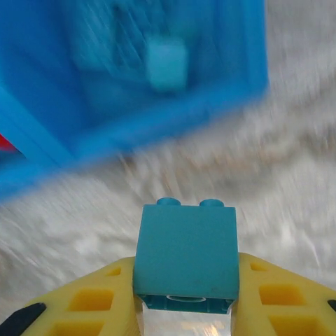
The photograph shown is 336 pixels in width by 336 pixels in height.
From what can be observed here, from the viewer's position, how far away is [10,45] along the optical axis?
0.161 m

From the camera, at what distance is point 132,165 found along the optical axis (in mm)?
245

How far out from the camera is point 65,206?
25.3cm

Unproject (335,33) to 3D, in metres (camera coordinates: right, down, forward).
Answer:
(0.141, -0.114, 0.222)

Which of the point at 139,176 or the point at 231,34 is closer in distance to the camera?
the point at 231,34

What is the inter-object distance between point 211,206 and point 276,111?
0.543 ft

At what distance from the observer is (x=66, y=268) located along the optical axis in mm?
248

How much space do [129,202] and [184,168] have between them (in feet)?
0.185

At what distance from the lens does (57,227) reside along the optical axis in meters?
0.253

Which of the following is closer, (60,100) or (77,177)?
(60,100)

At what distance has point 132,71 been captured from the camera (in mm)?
231

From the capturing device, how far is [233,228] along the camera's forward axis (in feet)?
0.282

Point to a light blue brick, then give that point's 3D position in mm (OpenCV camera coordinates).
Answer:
[187, 252], at (6, 26, 83)

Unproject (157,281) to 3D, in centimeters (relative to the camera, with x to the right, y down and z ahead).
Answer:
(-0.3, 3.3, 7.9)

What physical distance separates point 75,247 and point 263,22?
22.6 centimetres

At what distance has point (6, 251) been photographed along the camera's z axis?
26.0 cm

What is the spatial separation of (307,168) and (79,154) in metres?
0.177

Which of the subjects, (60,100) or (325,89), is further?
(325,89)
